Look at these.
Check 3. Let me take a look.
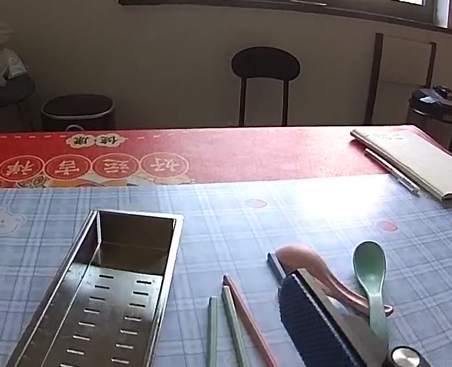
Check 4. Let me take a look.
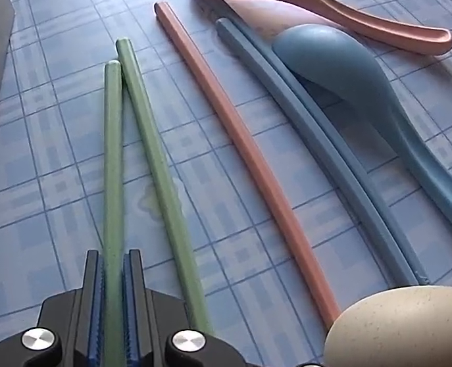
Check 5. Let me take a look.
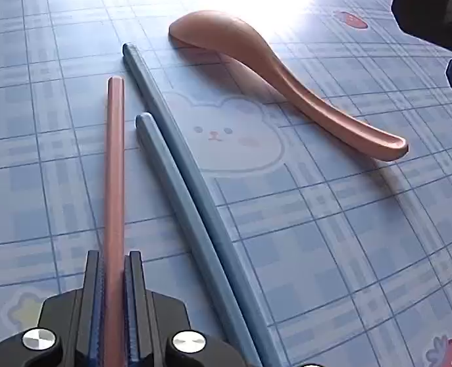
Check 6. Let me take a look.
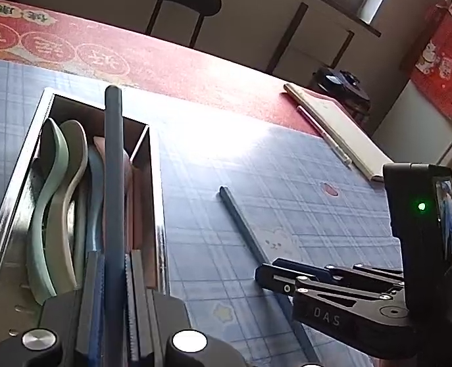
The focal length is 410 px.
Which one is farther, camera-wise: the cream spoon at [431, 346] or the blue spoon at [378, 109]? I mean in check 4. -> blue spoon
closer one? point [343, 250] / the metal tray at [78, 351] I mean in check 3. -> metal tray at [78, 351]
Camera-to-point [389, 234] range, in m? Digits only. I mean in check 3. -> 0.494
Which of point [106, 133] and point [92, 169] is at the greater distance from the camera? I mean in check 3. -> point [106, 133]
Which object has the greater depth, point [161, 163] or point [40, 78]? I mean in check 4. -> point [40, 78]
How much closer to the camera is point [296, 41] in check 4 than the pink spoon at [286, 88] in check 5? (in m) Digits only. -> 0.032
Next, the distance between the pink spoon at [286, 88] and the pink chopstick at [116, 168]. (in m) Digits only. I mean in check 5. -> 0.101
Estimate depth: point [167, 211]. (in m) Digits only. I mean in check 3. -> 0.492
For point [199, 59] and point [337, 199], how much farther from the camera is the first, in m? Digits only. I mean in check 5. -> 0.036
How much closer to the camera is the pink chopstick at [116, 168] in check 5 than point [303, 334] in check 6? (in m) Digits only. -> 0.144
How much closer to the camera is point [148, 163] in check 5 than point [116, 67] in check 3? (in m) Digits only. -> 1.156
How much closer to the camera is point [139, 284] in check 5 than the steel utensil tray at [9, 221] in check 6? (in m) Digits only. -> 0.081
